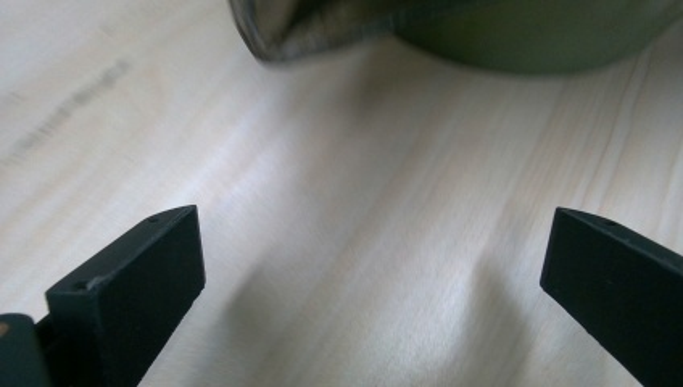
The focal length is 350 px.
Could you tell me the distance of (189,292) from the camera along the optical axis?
0.077 m

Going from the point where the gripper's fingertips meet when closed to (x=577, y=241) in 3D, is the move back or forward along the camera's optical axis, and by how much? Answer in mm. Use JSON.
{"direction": "back", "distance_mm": 37}

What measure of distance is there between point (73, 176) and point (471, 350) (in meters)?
0.144

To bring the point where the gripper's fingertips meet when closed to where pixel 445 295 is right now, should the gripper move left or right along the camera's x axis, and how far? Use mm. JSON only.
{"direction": "right", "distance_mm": 22}

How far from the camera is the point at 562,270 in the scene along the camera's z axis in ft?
0.263

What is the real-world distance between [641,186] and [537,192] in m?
0.038

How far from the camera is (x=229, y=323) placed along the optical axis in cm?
10.4

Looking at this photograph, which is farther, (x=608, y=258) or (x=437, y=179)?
(x=437, y=179)

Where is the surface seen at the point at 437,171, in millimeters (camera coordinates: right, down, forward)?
(34, -8, 124)

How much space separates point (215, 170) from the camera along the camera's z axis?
125mm

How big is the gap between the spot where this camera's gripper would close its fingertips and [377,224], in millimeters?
5

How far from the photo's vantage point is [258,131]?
0.131m

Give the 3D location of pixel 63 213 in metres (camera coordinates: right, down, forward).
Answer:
(-0.094, 0.007, 0.118)

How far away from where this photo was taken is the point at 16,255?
0.112 metres

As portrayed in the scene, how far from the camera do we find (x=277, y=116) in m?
0.133

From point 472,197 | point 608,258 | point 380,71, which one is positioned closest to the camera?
point 608,258

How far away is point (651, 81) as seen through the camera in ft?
0.461

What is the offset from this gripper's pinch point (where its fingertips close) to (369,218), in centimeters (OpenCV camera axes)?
(0.0, 0.1, 0.4)

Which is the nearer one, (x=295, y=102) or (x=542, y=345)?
(x=542, y=345)

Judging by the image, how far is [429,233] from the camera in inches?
4.54

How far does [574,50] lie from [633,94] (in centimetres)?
3.4

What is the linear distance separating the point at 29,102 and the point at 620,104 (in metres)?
0.232

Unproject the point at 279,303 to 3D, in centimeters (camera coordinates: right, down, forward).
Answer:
(-1.9, 3.4, 10.6)

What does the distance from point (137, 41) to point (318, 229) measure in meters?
0.117

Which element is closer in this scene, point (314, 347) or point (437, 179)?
point (314, 347)

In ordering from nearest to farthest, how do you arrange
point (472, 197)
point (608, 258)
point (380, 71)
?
point (608, 258) → point (472, 197) → point (380, 71)

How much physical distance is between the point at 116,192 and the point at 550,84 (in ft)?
0.555
